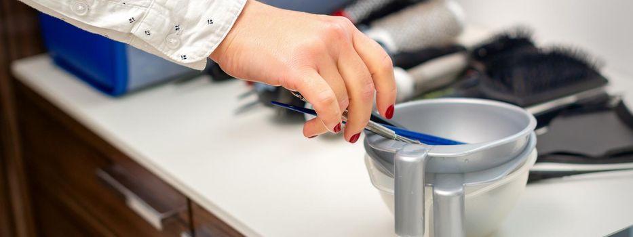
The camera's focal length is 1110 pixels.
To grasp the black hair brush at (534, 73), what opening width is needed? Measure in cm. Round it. 8 centimetres
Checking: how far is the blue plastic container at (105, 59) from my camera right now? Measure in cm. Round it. 122 centimetres
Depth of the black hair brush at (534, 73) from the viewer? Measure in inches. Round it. 45 inches
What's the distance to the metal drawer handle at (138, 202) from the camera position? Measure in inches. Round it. 44 inches
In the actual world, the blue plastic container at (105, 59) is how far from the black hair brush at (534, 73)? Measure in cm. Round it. 46 centimetres
